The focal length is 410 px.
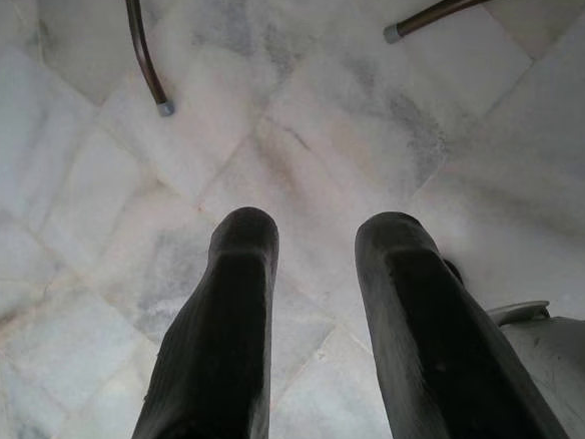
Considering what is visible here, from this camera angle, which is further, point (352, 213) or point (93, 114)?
point (93, 114)

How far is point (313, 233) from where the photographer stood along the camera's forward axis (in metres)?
0.665

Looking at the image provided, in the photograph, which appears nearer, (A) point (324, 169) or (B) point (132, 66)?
(A) point (324, 169)

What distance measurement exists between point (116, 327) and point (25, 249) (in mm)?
256

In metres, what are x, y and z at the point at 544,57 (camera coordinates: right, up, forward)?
(0.371, 0.239, 0.595)

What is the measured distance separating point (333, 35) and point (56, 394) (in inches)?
33.22

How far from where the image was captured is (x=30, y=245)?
799mm

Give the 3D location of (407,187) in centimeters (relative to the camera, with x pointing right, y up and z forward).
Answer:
(17.7, 4.9, 63.3)

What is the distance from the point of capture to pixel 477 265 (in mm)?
613

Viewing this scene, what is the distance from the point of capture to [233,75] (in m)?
0.694

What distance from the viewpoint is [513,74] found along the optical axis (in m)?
0.603

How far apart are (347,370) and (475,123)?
0.432 m

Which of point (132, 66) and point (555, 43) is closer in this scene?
point (555, 43)

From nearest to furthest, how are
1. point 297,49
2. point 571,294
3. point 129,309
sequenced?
point 571,294, point 297,49, point 129,309

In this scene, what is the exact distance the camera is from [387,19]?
25.16 inches

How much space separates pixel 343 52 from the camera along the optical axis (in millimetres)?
654

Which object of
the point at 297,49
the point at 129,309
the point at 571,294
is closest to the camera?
the point at 571,294

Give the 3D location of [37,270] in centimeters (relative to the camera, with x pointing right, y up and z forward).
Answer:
(-50.7, -10.0, 79.5)

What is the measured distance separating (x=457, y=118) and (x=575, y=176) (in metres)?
0.185

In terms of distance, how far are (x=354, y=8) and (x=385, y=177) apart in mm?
281

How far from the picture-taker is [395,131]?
2.089 feet

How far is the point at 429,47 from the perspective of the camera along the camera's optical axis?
24.64 inches

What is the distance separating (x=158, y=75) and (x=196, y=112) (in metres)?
0.105
